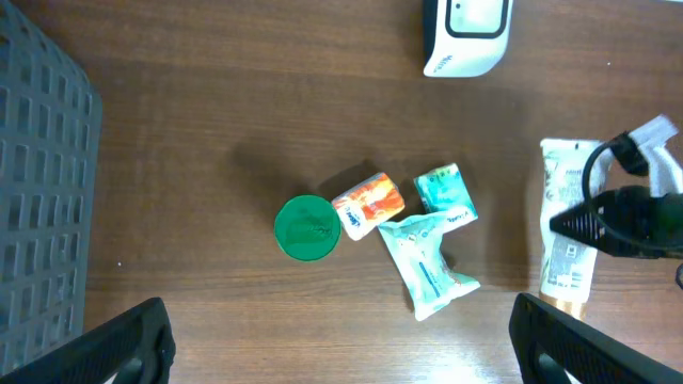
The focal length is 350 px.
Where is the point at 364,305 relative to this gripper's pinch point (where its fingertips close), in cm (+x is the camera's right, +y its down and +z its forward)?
(2.7, 10.6, 33.4)

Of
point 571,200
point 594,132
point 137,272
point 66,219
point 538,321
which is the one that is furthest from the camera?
point 594,132

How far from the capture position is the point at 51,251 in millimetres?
313

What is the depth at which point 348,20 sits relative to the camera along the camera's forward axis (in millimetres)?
441

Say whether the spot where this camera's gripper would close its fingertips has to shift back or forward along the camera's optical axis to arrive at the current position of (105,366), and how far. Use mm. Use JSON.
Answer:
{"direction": "back", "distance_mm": 22}

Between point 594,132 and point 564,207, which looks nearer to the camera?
point 564,207

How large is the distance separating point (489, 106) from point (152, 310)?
0.470m

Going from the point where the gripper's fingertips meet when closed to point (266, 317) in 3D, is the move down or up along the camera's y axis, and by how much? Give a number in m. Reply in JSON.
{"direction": "down", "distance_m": 0.115}

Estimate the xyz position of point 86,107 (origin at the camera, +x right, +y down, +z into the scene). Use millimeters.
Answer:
(-269, -90, 359)

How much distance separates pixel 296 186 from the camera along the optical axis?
16.68 inches

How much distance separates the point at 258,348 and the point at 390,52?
1.318 feet

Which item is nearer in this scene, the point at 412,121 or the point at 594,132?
the point at 412,121

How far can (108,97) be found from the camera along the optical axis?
0.399 m

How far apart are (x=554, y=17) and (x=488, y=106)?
166 mm

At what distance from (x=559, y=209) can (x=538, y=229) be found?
0.333 ft

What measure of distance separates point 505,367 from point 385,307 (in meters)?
0.182

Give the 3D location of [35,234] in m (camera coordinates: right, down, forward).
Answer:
(-0.257, 0.034, 0.286)

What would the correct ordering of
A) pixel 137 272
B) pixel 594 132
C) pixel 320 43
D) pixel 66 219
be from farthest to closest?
pixel 594 132, pixel 320 43, pixel 137 272, pixel 66 219

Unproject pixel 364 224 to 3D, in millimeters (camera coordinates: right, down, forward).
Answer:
(25, 37, 409)

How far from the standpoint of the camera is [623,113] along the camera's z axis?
0.490 meters

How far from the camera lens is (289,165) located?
424mm

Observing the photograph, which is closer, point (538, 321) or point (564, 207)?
point (538, 321)

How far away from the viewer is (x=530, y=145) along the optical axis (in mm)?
469

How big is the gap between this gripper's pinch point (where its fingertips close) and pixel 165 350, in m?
0.051

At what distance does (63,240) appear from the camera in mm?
331

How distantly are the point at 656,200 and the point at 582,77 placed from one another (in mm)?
237

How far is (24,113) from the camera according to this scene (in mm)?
259
